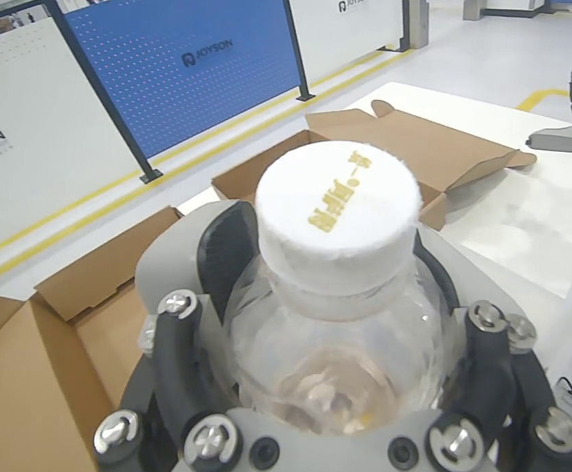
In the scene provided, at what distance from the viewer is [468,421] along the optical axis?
0.062 metres

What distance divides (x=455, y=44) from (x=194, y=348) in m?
3.931

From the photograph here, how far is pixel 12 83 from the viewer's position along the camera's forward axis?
185.8 centimetres

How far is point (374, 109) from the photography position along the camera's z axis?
73.8cm

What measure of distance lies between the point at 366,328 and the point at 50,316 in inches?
20.32

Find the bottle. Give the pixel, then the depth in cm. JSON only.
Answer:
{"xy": [335, 214], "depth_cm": 7.6}

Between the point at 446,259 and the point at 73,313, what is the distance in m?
0.534

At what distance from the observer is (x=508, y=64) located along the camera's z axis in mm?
2446

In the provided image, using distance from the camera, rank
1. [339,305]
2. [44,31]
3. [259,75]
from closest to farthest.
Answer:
[339,305] → [44,31] → [259,75]

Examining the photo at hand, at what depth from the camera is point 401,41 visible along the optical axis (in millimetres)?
3271

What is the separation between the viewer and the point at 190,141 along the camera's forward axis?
8.661 ft

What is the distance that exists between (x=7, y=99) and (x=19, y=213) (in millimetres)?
702

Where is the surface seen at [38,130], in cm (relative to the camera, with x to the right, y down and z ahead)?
(-143.7, -61.7, 203.1)

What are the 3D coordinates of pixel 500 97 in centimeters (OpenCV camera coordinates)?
(153.3, -99.7, 212.0)

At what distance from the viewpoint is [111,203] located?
2.399 m

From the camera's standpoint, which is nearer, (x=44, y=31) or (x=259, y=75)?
(x=44, y=31)

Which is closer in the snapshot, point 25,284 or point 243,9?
point 25,284

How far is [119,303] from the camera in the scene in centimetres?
51.5
